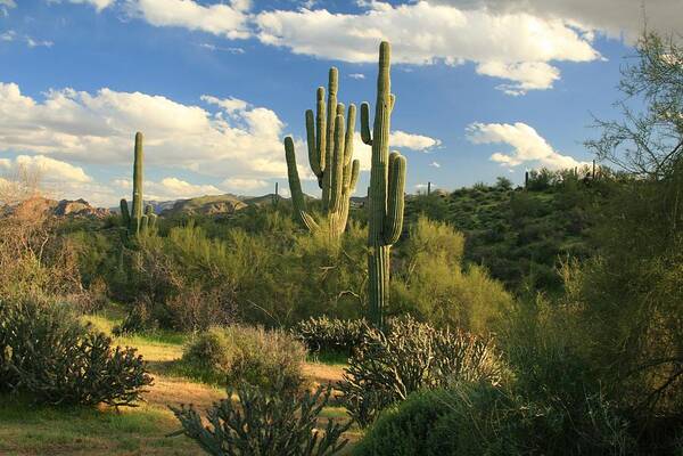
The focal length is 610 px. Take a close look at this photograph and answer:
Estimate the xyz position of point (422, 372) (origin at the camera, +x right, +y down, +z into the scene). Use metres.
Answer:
(1.21, 2.14, 9.08)

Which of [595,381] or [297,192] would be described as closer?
[595,381]

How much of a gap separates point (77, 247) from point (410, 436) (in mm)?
20347

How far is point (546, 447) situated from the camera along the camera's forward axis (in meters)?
5.04

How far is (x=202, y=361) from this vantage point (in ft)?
41.3

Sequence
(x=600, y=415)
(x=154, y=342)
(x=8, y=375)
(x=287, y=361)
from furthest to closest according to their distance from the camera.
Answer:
(x=154, y=342)
(x=287, y=361)
(x=8, y=375)
(x=600, y=415)

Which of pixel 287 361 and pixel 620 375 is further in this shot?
pixel 287 361

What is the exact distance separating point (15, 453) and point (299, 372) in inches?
233

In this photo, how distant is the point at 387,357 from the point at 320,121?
13011 millimetres

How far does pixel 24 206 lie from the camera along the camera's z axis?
16.7 meters

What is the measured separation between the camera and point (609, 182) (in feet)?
19.4

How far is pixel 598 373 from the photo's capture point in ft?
17.8

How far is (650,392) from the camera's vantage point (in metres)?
5.29

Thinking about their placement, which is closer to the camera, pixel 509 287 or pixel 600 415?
pixel 600 415

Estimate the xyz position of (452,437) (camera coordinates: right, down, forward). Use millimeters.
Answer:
(1006, 1893, 5535)

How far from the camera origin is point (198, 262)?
74.4ft

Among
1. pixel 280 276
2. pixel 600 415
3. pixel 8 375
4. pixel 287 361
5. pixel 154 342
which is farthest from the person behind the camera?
pixel 280 276

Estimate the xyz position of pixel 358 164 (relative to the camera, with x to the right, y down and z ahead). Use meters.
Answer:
(0.59, -2.27, 21.94)

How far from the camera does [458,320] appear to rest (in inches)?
656

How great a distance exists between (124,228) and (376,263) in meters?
16.6

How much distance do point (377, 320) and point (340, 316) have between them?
2.20 m

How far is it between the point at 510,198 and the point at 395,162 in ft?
75.9

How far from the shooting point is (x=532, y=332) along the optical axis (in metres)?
6.49
